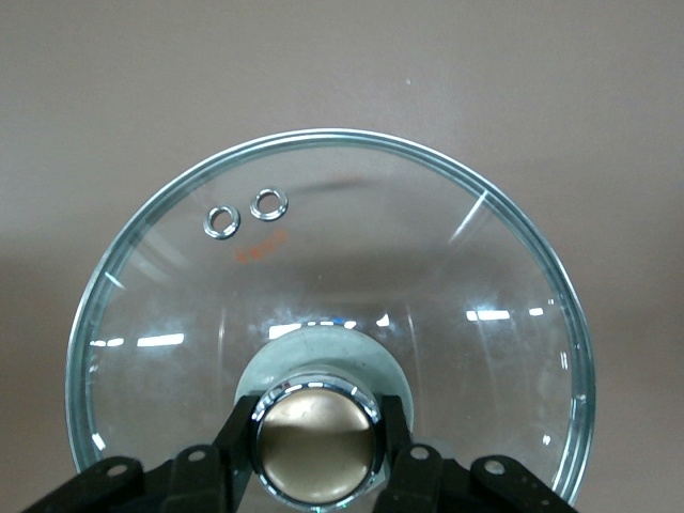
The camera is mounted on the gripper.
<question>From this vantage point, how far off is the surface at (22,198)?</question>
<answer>From the viewpoint of this photo, the surface at (22,198) is 313 mm away.</answer>
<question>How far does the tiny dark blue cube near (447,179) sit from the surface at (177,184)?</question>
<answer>I can't tell, because I don't see any tiny dark blue cube.</answer>
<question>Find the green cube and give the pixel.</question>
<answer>I can't find the green cube in this picture.</answer>
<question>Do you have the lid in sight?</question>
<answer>Yes.</answer>
